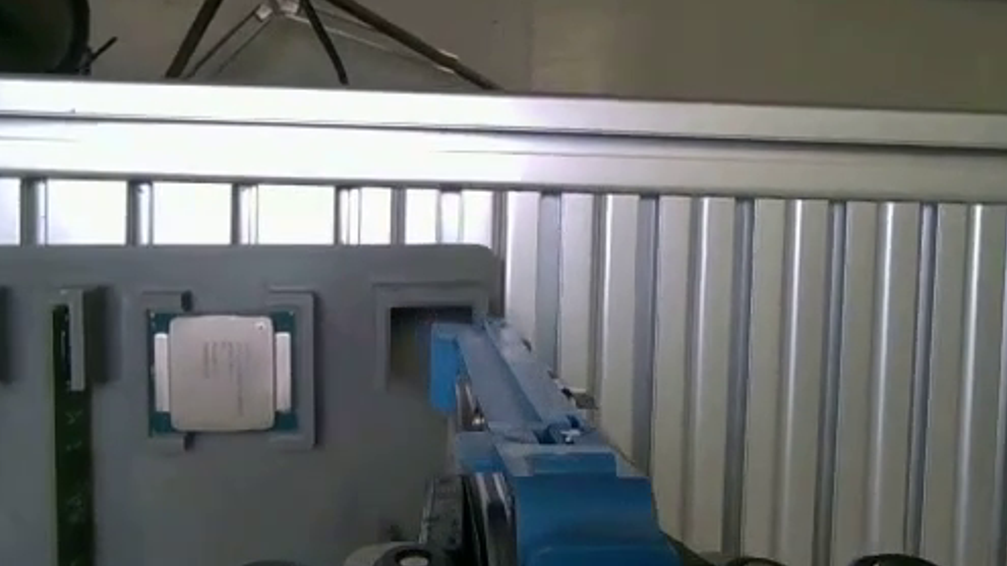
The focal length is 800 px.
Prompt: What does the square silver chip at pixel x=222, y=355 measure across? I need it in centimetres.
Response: Approximately 3.7 centimetres

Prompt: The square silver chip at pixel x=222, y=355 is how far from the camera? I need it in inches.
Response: Approximately 11.3 inches

